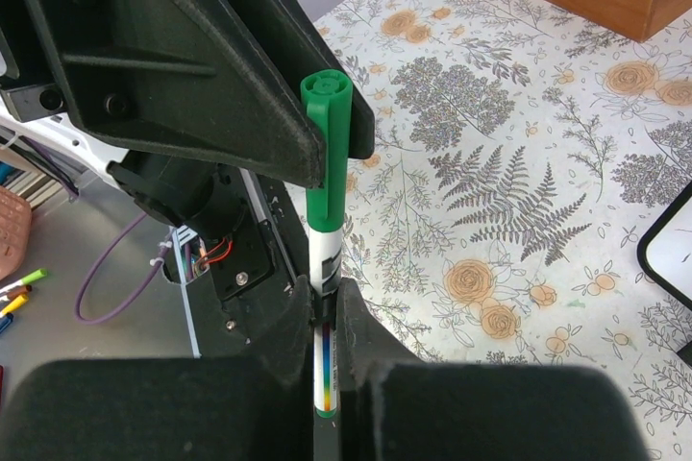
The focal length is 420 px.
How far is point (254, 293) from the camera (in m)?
0.44
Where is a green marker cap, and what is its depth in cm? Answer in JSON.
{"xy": [327, 86], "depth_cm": 9.8}
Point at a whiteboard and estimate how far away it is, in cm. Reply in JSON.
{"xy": [689, 252], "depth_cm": 25.6}
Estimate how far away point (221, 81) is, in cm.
9.9
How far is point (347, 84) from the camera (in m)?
0.10
